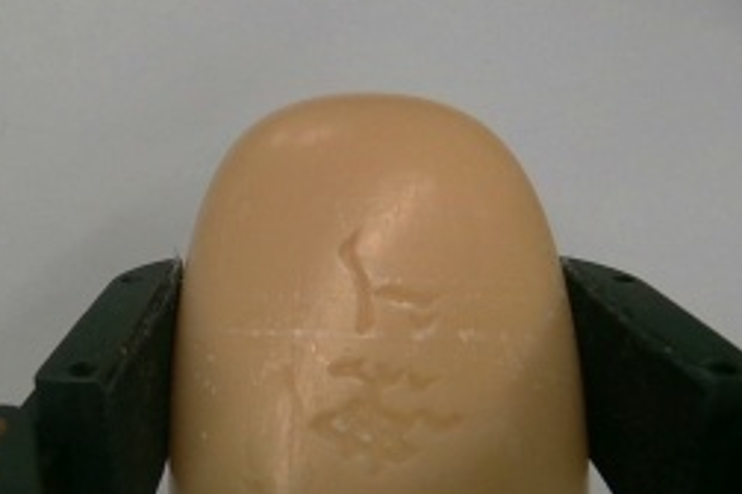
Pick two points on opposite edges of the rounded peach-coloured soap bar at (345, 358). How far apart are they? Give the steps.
True size ≈ 5.3 cm
Edge pixels: (178, 358), (575, 358)
Size in pixels = 575 − 178 = 397 px
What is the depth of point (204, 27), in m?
0.23
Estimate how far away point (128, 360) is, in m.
0.07
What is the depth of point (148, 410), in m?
0.08
